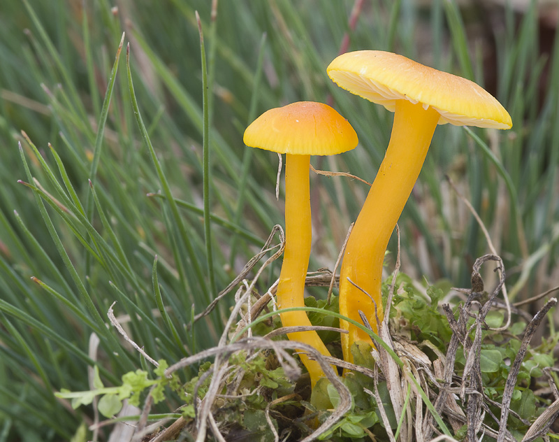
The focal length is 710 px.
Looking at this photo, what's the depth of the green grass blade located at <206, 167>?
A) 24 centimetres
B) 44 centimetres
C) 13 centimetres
C
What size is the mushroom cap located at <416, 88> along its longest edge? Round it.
3 centimetres
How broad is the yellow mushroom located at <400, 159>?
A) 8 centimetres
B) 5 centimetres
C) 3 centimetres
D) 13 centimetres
C
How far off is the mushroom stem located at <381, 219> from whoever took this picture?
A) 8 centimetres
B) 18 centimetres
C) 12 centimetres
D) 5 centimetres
C
